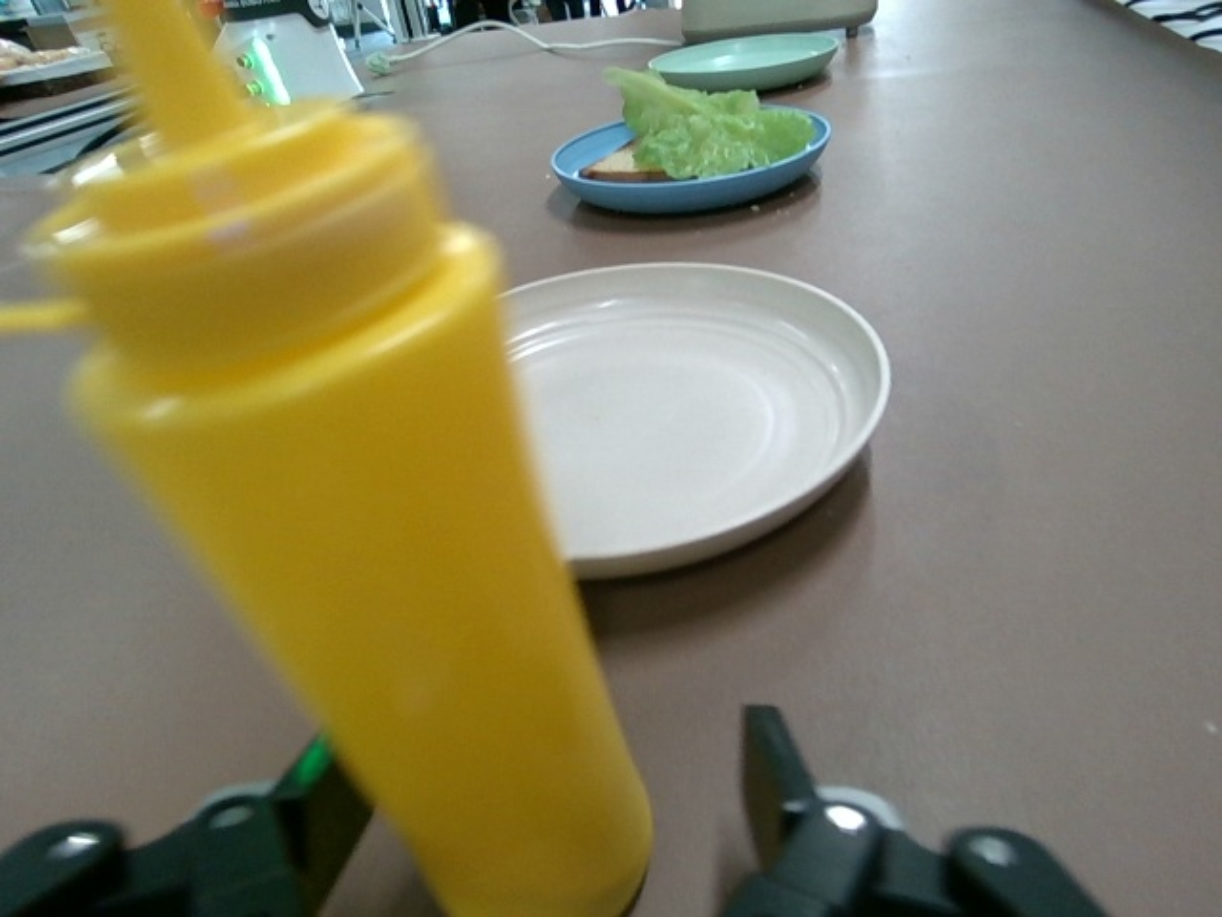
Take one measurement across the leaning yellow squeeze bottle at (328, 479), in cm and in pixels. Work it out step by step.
Physical span ~ 4.4 cm
Edges: (206, 574), (504, 345)
Apparent span = sqrt((504 - 206)**2 + (574 - 345)**2) = 376 px
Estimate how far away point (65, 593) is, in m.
0.257
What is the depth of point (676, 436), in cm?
27.3
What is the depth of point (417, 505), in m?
0.076
